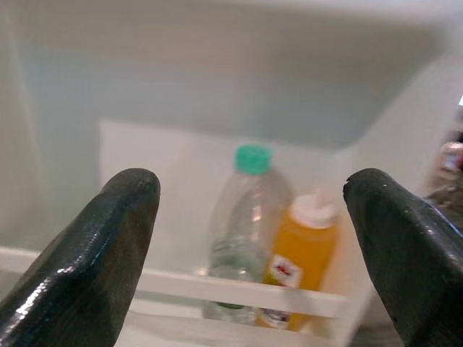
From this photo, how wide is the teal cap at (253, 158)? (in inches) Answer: Probably around 1.2 inches.
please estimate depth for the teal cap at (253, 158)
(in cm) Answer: 25.3 centimetres.
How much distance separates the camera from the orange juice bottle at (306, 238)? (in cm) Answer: Roughly 24.5 centimetres from the viewpoint.
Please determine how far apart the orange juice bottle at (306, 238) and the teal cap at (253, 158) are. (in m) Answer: I'd say 0.081 metres.
